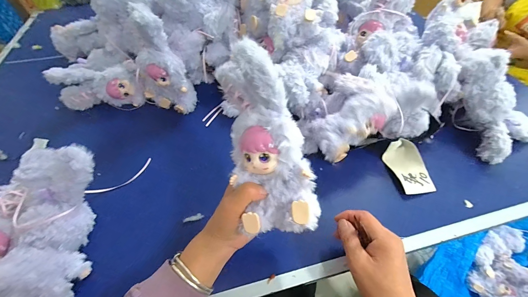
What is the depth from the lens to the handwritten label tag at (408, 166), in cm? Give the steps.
Edge pixels: (393, 141), (419, 194)
True span across the line of sight: about 10.9 cm
Span in pixels = sqrt((419 - 393)^2 + (194 - 141)^2) = 59 px
Focal length: about 240 px
Distance = focal length * true span / span in pixels = 240 * 10.9 / 59 = 44.3 cm
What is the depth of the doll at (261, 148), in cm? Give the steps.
Edge pixels: (243, 37), (298, 233)
True span across the line of sight: about 25.0 cm
Span in pixels = sqrt((298 - 243)^2 + (233 - 37)^2) = 204 px
Distance = focal length * true span / span in pixels = 240 * 25.0 / 204 = 29.4 cm
